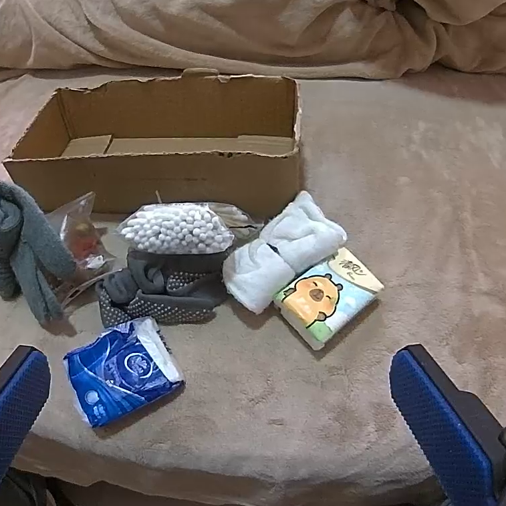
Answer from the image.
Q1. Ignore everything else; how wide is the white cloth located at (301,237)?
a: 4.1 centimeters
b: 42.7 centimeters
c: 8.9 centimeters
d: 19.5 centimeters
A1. a: 4.1 centimeters

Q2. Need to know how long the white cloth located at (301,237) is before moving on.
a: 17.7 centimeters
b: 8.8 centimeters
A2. b: 8.8 centimeters

